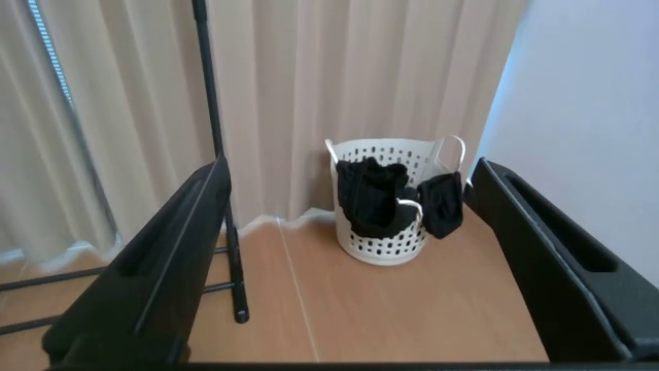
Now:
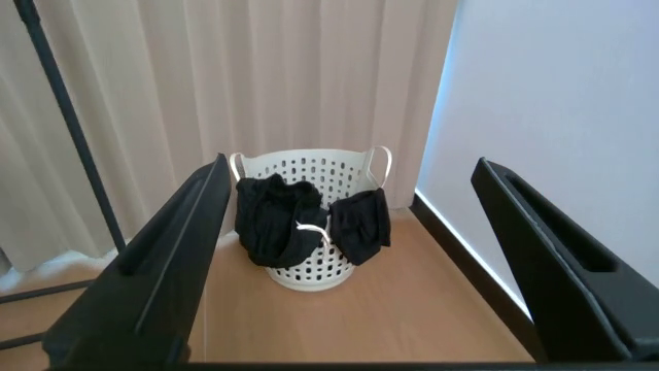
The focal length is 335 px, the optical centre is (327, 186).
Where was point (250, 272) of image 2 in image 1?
[328, 249]
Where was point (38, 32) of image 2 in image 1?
[204, 29]
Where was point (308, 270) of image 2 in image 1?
[389, 245]
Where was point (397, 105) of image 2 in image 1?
[461, 99]
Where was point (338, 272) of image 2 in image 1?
[413, 248]
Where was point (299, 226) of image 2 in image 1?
[399, 201]
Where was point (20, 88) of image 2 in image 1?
[153, 78]
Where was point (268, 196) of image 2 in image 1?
[364, 176]
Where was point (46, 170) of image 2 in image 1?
[162, 152]
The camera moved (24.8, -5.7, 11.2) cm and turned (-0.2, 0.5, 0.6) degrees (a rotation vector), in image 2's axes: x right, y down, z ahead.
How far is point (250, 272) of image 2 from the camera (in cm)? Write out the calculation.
Same point in image 1: (328, 249)
Lens distortion: small
Corrected for the turn = (328, 249) rotated by (0.2, -0.5, -0.6) degrees = (326, 248)
Parallax in x = 326 - 250 = 76 px
Pixels from centre = 326 - 327 = -1 px
Depth = (focal length * move right - pixels from centre * move ahead) / parallax = (335 * 24.8 - (-1) * 11.2) / 76 = (8308 - (-11.2)) / 76 = 8319.2 / 76 = 109.5 cm
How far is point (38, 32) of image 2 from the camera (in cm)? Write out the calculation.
Same point in image 1: (204, 29)
Lens distortion: small
Corrected for the turn = (204, 29) rotated by (0.2, -0.5, -0.6) degrees = (199, 28)
Parallax in x = 199 - 38 = 161 px
Pixels from centre = 199 - 327 = -128 px
Depth = (focal length * move right - pixels from centre * move ahead) / parallax = (335 * 24.8 - (-128) * 11.2) / 161 = (8308 - (-1433.6)) / 161 = 9741.6 / 161 = 60.5 cm
